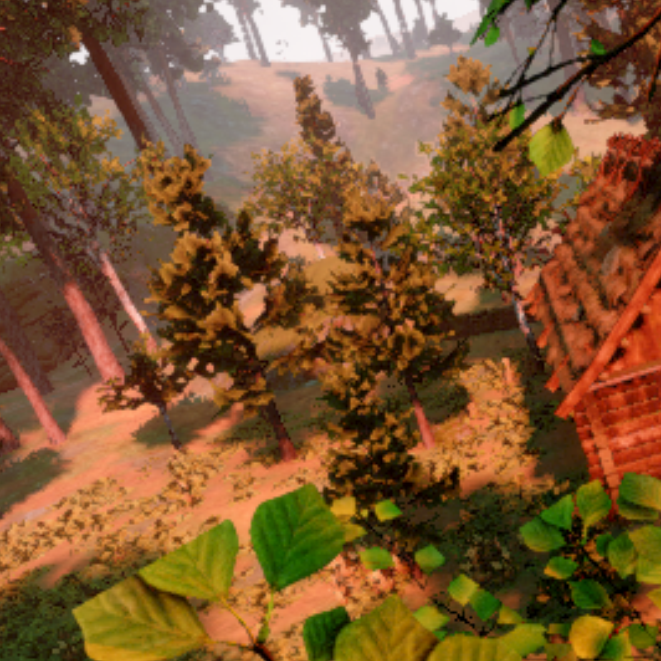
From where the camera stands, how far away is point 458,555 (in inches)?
822

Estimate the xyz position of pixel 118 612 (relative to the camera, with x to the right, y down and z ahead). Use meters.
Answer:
(-0.43, 0.60, 1.79)

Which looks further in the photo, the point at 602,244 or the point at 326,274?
the point at 326,274

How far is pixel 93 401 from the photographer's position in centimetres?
5114

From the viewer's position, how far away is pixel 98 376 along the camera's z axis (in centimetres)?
5930

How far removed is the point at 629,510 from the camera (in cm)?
267

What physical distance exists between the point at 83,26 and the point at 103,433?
25.7m

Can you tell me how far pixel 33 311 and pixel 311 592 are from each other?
51.7 metres

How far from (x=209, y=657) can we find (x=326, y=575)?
3590mm

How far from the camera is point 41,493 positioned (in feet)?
130

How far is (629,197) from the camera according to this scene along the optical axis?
21.1 metres

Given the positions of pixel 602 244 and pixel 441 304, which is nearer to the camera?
pixel 602 244

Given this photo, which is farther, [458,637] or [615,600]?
[615,600]

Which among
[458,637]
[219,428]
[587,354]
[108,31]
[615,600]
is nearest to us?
[458,637]

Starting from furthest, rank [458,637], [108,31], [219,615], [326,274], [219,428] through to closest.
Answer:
[108,31] > [326,274] > [219,428] > [219,615] > [458,637]

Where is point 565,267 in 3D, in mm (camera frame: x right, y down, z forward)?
(7708, -2038, 25152)

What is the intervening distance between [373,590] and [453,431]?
806cm

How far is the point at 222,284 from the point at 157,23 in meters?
65.1

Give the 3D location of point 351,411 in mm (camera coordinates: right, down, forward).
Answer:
(626, 1986, 19244)

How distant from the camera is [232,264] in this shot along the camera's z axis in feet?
90.4

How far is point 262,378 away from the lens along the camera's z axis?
91.3ft

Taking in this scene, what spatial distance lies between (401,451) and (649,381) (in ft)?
20.4

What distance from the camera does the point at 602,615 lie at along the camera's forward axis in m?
14.6
